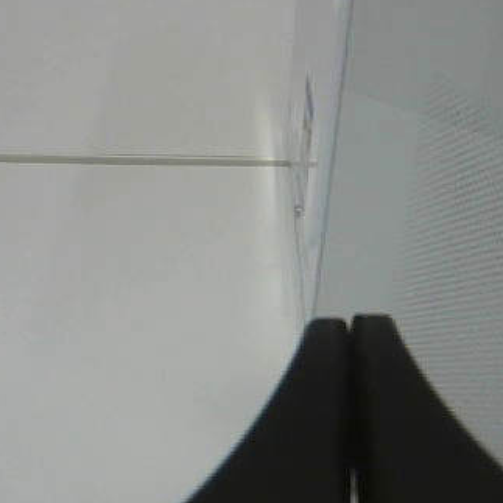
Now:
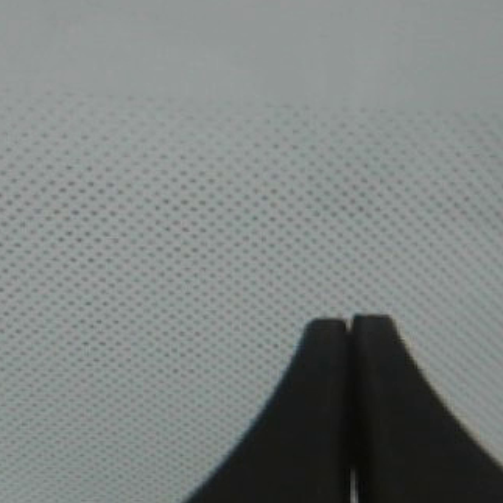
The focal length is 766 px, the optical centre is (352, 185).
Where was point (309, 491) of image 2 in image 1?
on the gripper
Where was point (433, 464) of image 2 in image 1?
on the gripper
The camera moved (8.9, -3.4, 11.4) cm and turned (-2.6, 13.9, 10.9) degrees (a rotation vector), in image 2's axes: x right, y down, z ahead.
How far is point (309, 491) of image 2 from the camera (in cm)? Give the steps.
Match in image 1: it moves with the camera, so can't triangulate
Depth by eye ≈ 7.3 cm
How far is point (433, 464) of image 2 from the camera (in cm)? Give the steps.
Match in image 1: it moves with the camera, so can't triangulate
Depth by eye ≈ 7.8 cm
